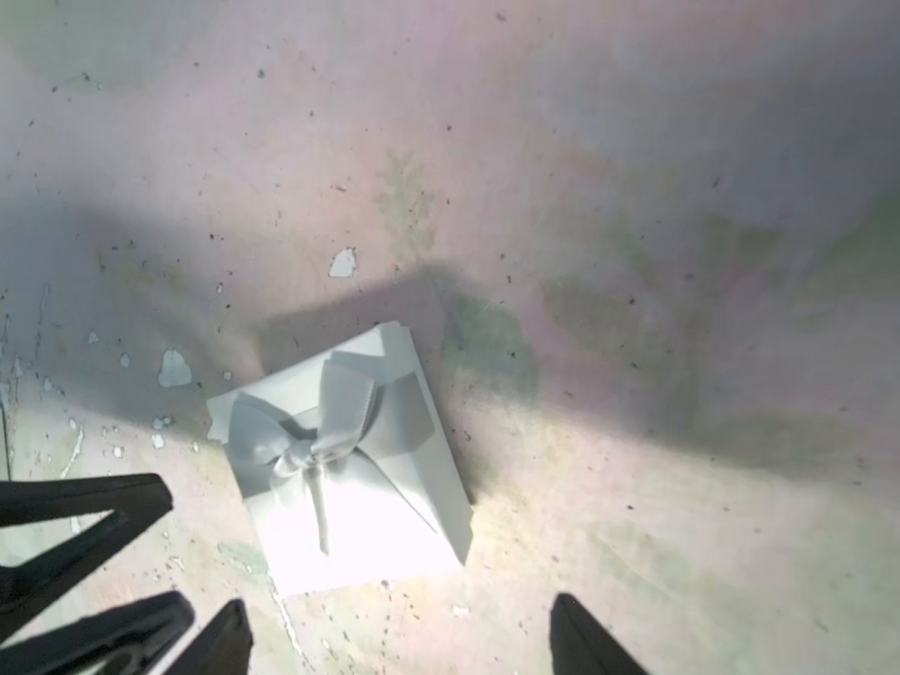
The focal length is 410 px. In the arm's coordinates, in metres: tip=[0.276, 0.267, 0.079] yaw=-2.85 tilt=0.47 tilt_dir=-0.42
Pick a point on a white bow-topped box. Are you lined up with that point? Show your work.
White bow-topped box: pixel (330, 433)
Going straight down, the gripper lands at: (432, 539)
Error right in the image ~ -0.031 m
Error up in the image ~ 0.029 m
Image right, in the arm's axes = (cos(yaw), sin(yaw)) = (cos(-2.85), sin(-2.85)) = (-0.958, -0.287)
Image up, in the arm's axes = (-sin(yaw), cos(yaw)) = (0.287, -0.958)
Move = error right * image right + error up * image up = -0.031 * (-0.958, -0.287) + 0.029 * (0.287, -0.958) = (0.038, -0.019) m
Target = tip + move = (0.276, 0.267) + (0.038, -0.019) = (0.314, 0.248) m
Distance to move = sqrt(0.038**2 + (-0.019)**2) = 0.042 m
Lined up (within 0.02 m)? 0.042 >= 0.02, so no
